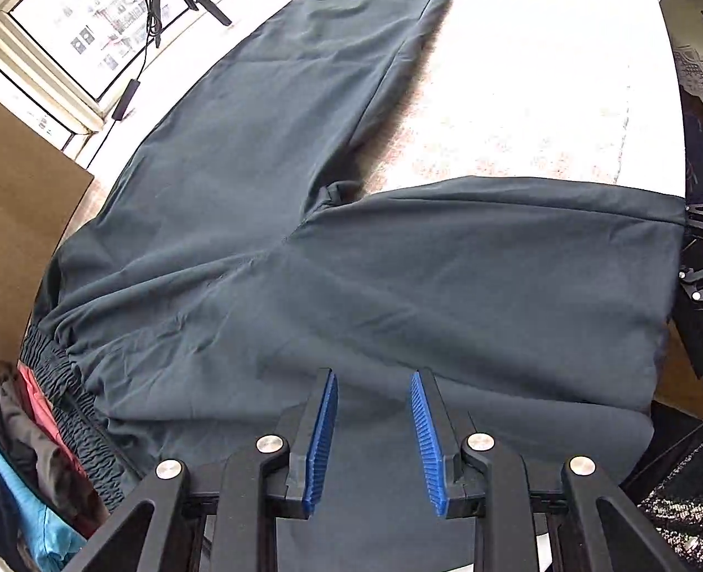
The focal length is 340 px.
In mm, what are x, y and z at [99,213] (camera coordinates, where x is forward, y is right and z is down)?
(309, -295, -83)

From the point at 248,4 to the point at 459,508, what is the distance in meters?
0.77

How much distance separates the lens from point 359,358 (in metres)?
0.19

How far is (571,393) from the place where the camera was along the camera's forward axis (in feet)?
0.49

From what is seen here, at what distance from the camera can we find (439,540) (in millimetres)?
154

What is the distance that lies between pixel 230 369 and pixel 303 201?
0.12 m

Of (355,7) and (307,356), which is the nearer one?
(307,356)

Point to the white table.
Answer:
[544, 52]

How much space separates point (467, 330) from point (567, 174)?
139 millimetres

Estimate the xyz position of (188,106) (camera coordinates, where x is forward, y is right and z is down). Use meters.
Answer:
(0.329, -0.197, -0.211)

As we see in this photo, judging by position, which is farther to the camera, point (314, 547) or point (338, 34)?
point (338, 34)

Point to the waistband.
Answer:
[74, 411]

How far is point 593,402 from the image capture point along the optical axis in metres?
0.14

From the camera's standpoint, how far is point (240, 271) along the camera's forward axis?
225 millimetres

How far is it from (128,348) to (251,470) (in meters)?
0.24

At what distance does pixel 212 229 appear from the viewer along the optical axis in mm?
253

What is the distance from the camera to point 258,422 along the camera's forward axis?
19.9 centimetres

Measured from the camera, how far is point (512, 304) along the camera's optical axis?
0.577 feet

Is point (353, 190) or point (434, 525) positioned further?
point (353, 190)
